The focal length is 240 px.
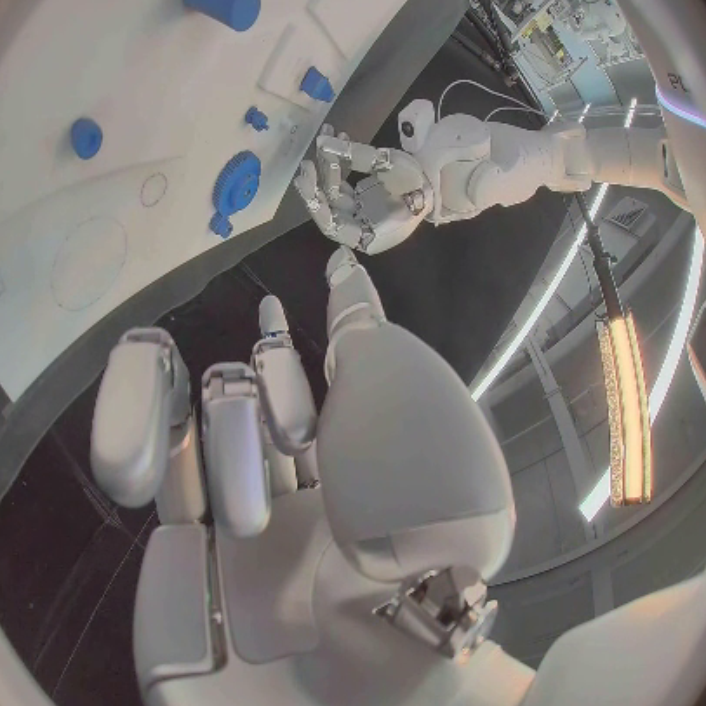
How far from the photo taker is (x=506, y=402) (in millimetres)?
2456

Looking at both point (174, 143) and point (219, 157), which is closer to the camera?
point (174, 143)

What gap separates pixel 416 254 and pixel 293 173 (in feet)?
2.271

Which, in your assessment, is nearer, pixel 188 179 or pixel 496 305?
pixel 188 179

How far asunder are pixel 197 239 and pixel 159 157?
0.369ft

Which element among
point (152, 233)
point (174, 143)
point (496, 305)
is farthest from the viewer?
point (496, 305)

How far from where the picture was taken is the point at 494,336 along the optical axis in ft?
3.433

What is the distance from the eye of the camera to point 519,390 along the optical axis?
93.58 inches

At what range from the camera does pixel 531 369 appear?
2314 mm

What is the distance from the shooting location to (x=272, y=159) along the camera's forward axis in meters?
0.241

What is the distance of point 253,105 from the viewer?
14.9cm

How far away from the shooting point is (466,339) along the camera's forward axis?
105.6 cm

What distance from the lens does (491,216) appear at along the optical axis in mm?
812

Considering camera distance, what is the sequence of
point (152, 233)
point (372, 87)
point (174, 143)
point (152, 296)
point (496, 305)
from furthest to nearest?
point (496, 305), point (372, 87), point (152, 296), point (152, 233), point (174, 143)

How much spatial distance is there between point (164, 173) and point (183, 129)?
1.17 inches

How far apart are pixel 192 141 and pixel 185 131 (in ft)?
0.041

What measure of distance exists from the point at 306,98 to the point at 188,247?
0.610ft

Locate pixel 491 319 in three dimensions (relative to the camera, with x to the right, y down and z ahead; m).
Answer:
(0.657, -0.125, 1.009)

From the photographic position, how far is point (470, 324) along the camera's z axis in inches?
40.19

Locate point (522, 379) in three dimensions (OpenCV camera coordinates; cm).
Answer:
(199.6, 26.0, 237.0)

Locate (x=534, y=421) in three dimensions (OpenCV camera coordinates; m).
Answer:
(1.981, 0.600, 2.102)

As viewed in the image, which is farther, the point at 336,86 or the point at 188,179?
the point at 336,86

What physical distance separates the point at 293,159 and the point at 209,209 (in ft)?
0.495
